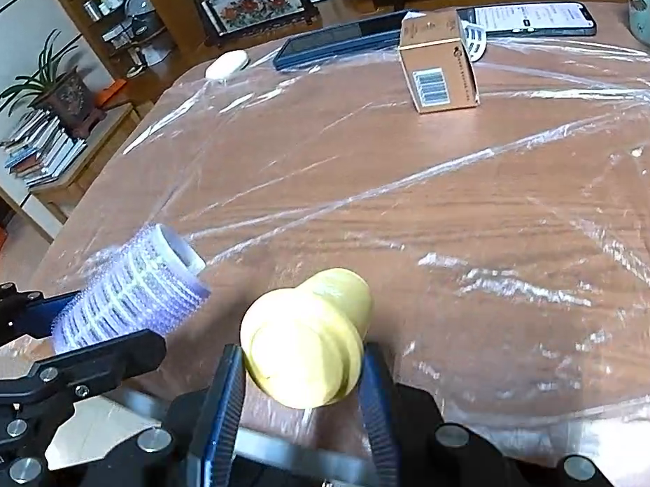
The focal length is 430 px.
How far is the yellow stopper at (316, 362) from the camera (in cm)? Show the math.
Real span ≈ 3.4 cm
Edge pixels: (297, 286), (327, 404)
Span in the image = √((327 - 297)² + (404 - 286)²) = 122 px
Distance = focal length × real span / span in the image = 430 × 3.4 / 122 = 12.0 cm
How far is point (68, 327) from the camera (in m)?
0.162
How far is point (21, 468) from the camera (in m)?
0.064
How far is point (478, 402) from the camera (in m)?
0.167
